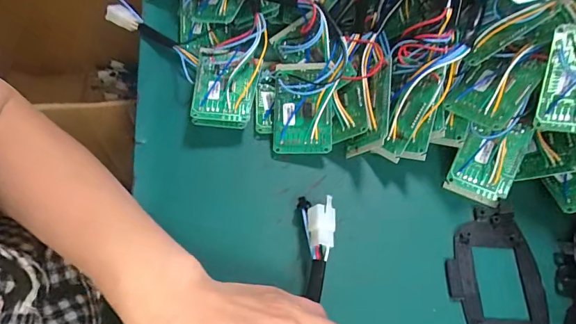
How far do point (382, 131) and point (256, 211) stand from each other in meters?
0.119

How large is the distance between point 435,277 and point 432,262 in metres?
0.011

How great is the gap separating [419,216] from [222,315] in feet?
0.597

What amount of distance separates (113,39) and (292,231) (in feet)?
2.764

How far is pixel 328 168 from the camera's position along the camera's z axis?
1.086ft

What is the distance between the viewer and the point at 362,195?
32.3 cm

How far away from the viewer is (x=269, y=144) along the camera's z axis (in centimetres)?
33.6

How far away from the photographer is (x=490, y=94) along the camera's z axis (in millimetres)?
301

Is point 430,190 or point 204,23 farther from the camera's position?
point 204,23

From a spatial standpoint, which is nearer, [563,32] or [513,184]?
[563,32]

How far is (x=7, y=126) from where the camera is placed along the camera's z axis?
0.828 feet

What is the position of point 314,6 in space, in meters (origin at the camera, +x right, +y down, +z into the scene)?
(0.023, -0.136, 0.343)

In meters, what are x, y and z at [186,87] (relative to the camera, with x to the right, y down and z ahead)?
(-0.093, -0.068, 0.358)

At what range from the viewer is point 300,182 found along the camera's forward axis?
324 millimetres

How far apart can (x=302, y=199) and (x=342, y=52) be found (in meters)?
0.134

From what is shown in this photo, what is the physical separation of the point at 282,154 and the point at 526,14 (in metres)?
0.215

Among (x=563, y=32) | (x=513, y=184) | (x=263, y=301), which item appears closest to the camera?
(x=263, y=301)

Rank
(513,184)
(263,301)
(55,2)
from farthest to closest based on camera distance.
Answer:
(55,2) > (513,184) > (263,301)

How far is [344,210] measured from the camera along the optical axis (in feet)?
1.043

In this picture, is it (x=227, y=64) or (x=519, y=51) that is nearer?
(x=519, y=51)

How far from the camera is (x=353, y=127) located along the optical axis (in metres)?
0.324

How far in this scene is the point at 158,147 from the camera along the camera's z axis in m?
0.334

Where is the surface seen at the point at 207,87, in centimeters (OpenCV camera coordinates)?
(-7.0, -6.4, 34.0)
